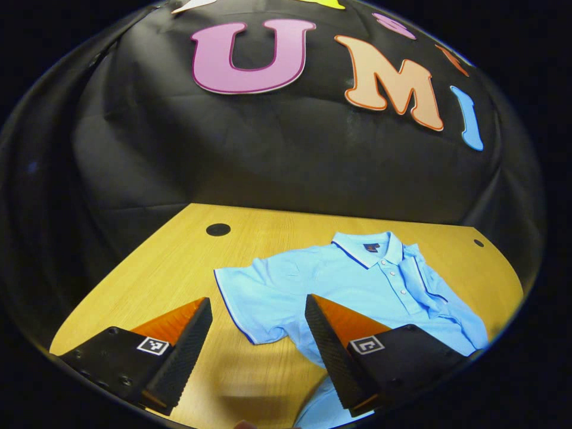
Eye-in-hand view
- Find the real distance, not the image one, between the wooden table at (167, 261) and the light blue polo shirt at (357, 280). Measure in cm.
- 30.5 cm.
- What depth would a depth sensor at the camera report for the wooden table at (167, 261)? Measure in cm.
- 25.0 cm.
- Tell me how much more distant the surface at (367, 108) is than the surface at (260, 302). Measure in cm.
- 14.2 cm.
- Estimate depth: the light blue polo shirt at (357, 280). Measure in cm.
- 27.0 cm.
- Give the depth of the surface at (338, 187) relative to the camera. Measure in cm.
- 45.6 cm.
